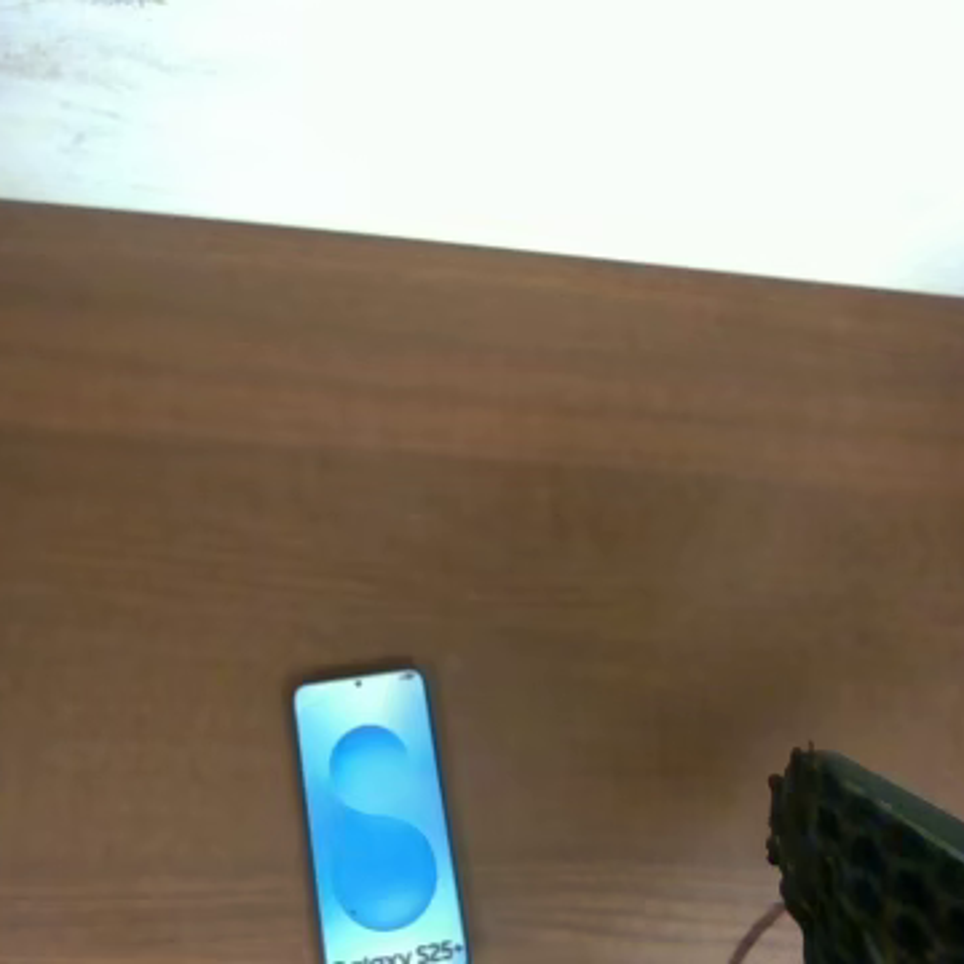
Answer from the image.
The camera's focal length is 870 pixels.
From the hand camera, give the phone at (x=384, y=882)'s vertical offset from the gripper centerline. In centimeters, please.
Around 31.2 cm down, I think.
would 50 cm of forward travel leave the gripper short of the phone at (x=384, y=882)
no
